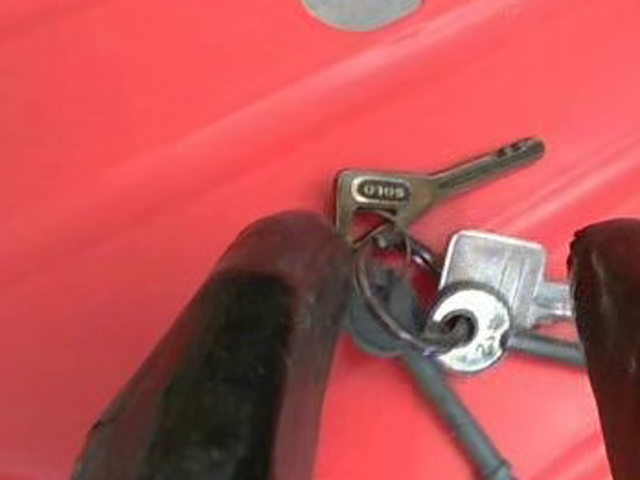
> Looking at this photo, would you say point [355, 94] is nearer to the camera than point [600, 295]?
Nope
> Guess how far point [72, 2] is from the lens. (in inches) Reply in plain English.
Point [72, 2] lies at roughly 6.3 inches from the camera.
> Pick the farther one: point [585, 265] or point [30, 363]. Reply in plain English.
Of point [585, 265] and point [30, 363], the more remote from the camera is point [30, 363].
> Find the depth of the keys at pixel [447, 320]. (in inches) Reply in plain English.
The image puts the keys at pixel [447, 320] at a depth of 5.7 inches.
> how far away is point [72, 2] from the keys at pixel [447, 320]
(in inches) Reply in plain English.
The actual distance between the keys at pixel [447, 320] and point [72, 2] is close to 4.0 inches.
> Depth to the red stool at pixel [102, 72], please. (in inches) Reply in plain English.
The estimated depth of the red stool at pixel [102, 72] from the camera is 6.2 inches.
